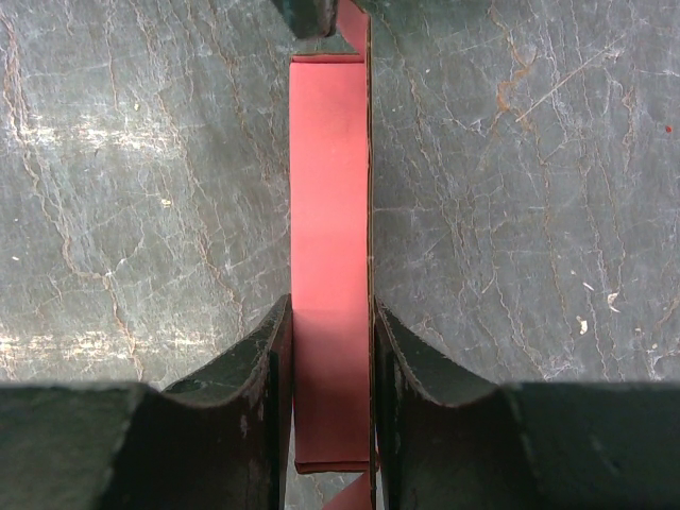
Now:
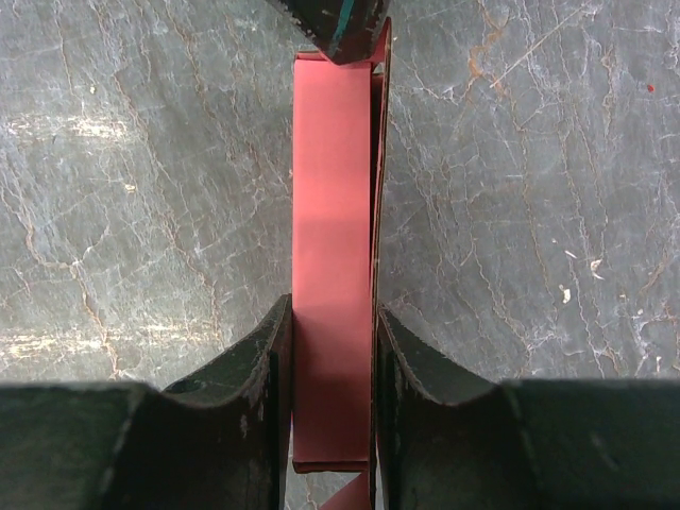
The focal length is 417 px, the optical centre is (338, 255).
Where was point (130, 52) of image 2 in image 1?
[174, 72]
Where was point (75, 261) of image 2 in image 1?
[109, 272]
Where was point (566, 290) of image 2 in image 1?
[583, 321]
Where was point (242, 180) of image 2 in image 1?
[275, 200]
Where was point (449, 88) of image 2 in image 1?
[477, 120]
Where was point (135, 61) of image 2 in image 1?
[179, 80]
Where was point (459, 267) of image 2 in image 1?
[480, 294]
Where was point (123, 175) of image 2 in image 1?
[160, 190]
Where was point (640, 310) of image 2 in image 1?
[654, 344]
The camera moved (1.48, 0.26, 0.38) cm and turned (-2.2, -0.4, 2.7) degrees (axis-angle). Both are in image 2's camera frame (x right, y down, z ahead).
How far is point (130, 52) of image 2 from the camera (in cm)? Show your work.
Same point in image 1: (174, 72)
Lens distortion: small
With the camera's turn undone = (174, 72) rotated by (2.2, 0.4, -2.7) degrees = (166, 61)
Shift in x = 166 - 130 = 36 px
Pixels from centre = 166 - 338 = -172 px
Depth = (focal length · move right - pixels from centre · move ahead) / shift = (417 · 1.48 - (-172) · 0.38) / 36 = (617.16 - (-65.36)) / 36 = 682.52 / 36 = 19.0 cm
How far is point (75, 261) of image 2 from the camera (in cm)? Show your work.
Same point in image 1: (109, 272)
Lens distortion: small
With the camera's turn undone = (109, 272) rotated by (2.2, 0.4, -2.7) degrees = (114, 267)
Shift in x = 114 - 75 = 39 px
Pixels from centre = 114 - 338 = -224 px
Depth = (focal length · move right - pixels from centre · move ahead) / shift = (417 · 1.48 - (-224) · 0.38) / 39 = (617.16 - (-85.12)) / 39 = 702.28 / 39 = 18.0 cm
